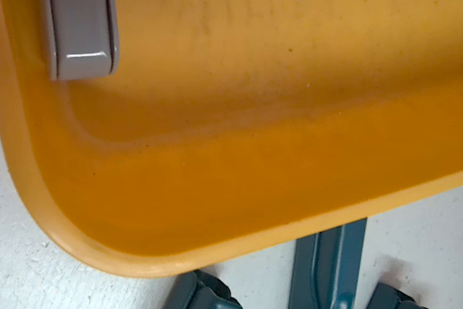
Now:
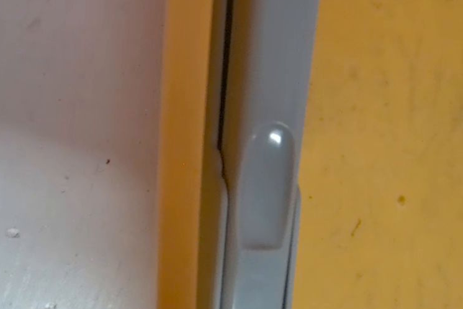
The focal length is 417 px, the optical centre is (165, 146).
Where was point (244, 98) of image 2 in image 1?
out of view
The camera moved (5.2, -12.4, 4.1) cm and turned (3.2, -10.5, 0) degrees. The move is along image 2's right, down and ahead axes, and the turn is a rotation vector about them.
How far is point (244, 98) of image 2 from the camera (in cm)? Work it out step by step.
Match in image 1: out of view, so can't triangulate
Depth ≈ 11.8 cm
